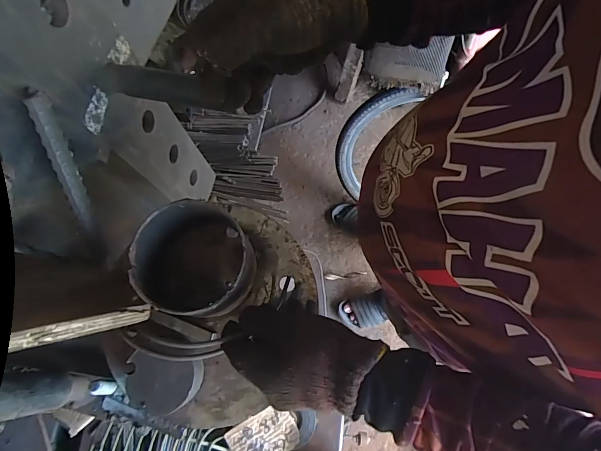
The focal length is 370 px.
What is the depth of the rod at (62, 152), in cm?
37.9
